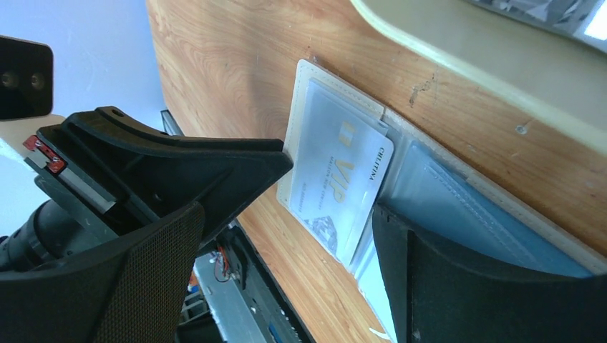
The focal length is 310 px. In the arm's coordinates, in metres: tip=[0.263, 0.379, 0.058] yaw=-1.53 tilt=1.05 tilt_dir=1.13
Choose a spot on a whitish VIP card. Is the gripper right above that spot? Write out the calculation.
Whitish VIP card: pixel (344, 151)
Where the gripper would land: (340, 192)
Gap right in the image ≈ 0.002 m
Gap up in the image ≈ 0.024 m
Image right, in the arm's axes = (cos(yaw), sin(yaw)) = (cos(-1.53), sin(-1.53)) = (0.041, -0.999)
Image up, in the arm's axes = (-sin(yaw), cos(yaw)) = (0.999, 0.041)
Move = gap right × image right + gap up × image up = 0.002 × (0.041, -0.999) + 0.024 × (0.999, 0.041) = (0.024, -0.001) m
Target = tip + move = (0.263, 0.379) + (0.024, -0.001) = (0.287, 0.378) m
Length of the move = √(0.024² + (-0.001)²) = 0.024 m
Lined up (within 0.02 m)? 0.024 ≥ 0.02, so no
